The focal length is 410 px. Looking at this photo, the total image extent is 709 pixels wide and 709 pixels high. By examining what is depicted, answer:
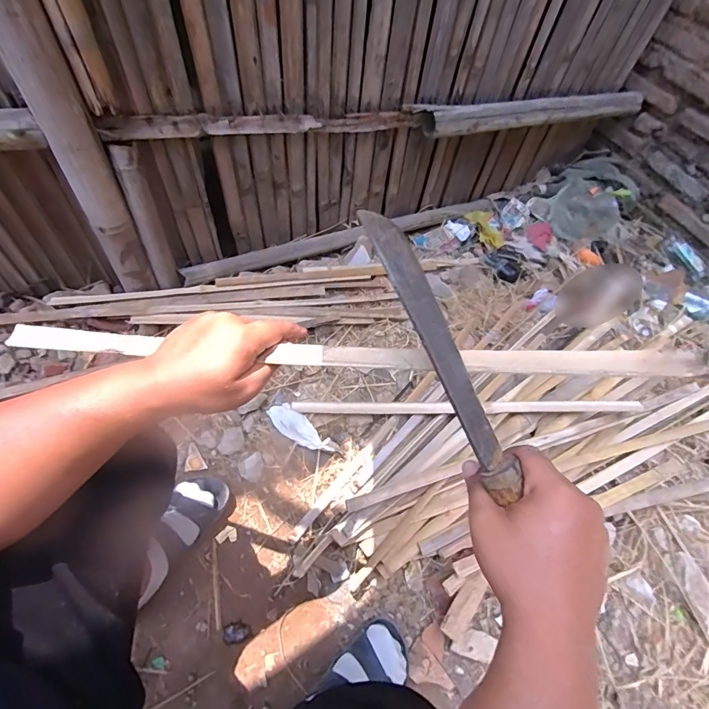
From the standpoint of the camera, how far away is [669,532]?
781 millimetres

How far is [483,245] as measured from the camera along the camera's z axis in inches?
46.56

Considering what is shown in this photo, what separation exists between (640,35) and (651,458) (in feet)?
3.52

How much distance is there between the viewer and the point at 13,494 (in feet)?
0.97

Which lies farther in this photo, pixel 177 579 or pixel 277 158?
pixel 277 158

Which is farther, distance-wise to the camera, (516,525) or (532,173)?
(532,173)

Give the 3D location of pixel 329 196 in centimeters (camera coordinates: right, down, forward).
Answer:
(-6.3, -38.6, 100.0)

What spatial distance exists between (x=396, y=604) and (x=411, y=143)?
3.244 ft

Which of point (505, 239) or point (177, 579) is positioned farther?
point (505, 239)

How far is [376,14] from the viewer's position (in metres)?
0.77

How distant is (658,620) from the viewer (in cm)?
70.4

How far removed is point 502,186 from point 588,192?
0.27 metres

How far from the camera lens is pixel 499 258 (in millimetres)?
1108

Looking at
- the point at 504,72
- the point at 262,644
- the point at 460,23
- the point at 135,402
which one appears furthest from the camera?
the point at 504,72

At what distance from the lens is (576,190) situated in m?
1.24

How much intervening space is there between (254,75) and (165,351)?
636 millimetres

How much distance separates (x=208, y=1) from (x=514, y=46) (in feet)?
2.22

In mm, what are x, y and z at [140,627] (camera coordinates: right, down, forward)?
(-343, 437, 637)

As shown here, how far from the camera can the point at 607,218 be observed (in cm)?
126.7

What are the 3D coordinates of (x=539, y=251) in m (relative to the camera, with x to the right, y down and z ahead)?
(0.525, -0.291, 1.177)

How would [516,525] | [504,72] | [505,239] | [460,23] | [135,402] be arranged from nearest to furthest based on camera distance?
[516,525]
[135,402]
[460,23]
[504,72]
[505,239]

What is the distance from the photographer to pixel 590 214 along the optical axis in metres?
1.27

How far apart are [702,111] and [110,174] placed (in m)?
1.50
